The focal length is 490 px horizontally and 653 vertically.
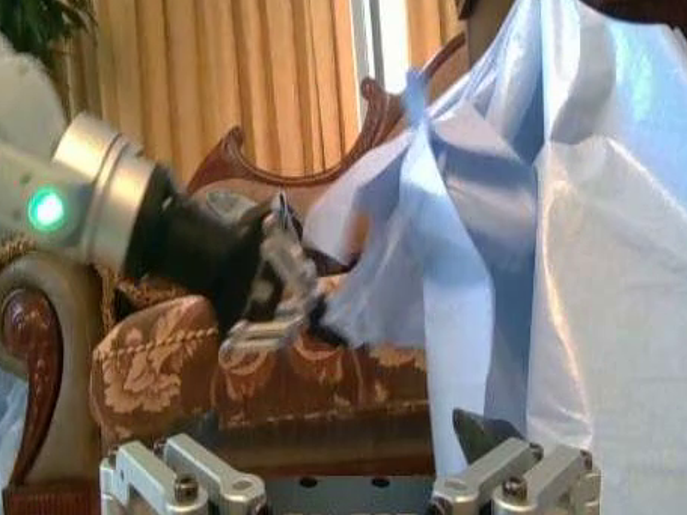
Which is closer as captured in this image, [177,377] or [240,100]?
[177,377]

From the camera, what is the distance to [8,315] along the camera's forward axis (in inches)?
45.23

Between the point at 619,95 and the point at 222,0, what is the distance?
8.669ft

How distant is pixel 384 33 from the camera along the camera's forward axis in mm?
2585

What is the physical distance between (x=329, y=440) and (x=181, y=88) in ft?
6.719

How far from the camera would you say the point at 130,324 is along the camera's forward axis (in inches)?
44.34

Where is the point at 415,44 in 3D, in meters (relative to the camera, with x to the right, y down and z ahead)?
(0.354, -0.799, 2.487)

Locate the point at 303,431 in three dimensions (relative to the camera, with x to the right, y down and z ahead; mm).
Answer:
(-92, 296, 1105)

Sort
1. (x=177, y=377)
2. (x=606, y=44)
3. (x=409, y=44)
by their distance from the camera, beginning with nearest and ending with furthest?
(x=606, y=44) → (x=177, y=377) → (x=409, y=44)

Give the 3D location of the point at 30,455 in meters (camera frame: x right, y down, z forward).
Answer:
(-0.791, 0.376, 1.175)

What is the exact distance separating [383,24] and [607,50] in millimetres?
2476

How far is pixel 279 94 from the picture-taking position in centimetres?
261.2

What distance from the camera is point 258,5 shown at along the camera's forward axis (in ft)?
8.400

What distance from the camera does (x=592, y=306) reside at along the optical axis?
0.242 meters

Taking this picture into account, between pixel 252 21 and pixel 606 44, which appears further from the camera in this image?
pixel 252 21

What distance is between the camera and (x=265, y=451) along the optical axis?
1120 millimetres

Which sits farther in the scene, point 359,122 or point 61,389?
point 359,122

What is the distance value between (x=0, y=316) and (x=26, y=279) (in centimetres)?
9.5

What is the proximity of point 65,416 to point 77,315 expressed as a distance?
0.191 metres

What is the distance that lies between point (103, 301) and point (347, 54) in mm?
1700

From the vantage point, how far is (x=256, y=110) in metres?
2.638

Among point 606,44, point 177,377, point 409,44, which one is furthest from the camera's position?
point 409,44

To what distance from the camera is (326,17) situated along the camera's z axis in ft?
8.246
